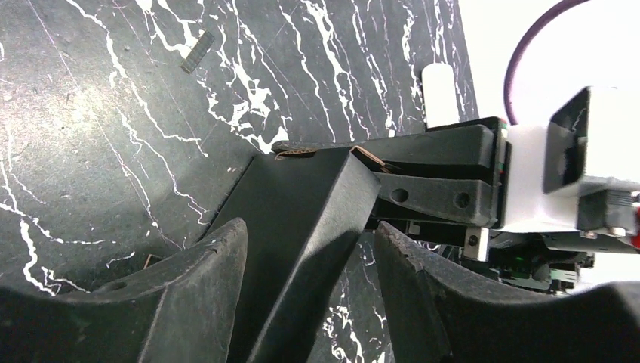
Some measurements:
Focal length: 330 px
Q1. What's the approach distance from the fingertips to the small scrap at pixel <189, 63>? Round it. Write numbers in words.
A1. Nine centimetres.

Q2. Which way is the small scrap at pixel <189, 63> from the fingertips, left or right, and how far? Round it. Write numbers in words.
A2. Seven centimetres to the left.

